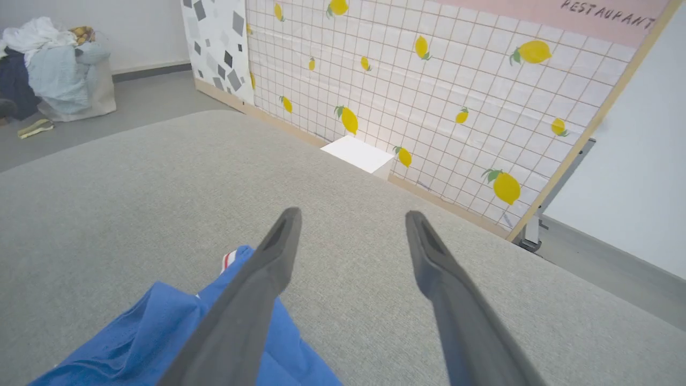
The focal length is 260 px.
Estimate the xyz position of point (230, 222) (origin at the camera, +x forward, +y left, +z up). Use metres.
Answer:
(0.298, 0.127, -0.034)

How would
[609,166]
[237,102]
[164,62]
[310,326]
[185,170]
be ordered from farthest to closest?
[164,62]
[237,102]
[609,166]
[185,170]
[310,326]

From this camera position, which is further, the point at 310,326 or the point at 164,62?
the point at 164,62

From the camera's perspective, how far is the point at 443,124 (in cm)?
73.5

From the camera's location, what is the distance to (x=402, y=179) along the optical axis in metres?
0.895

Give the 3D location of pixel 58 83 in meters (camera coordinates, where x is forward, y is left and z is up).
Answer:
(0.952, 1.092, 0.420)

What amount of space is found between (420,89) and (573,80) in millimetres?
335

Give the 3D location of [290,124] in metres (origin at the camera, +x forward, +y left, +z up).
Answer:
(1.113, 0.221, 0.286)

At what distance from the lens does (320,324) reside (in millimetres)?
220

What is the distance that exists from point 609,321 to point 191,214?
0.473 metres

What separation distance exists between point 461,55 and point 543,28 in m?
0.168

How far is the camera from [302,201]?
338mm

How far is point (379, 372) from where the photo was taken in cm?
19.8

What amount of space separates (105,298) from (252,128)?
0.357 metres

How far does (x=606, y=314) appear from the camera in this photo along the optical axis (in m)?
0.272

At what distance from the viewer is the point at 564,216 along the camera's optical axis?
782 mm

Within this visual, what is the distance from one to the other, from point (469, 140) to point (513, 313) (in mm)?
556

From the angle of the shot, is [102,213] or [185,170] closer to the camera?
[102,213]

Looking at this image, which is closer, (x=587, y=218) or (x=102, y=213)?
(x=102, y=213)

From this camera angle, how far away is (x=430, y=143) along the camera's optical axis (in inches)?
30.81

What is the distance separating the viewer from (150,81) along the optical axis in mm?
1503

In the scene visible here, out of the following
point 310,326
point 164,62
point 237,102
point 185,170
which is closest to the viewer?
point 310,326

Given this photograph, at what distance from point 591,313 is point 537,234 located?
0.569 m
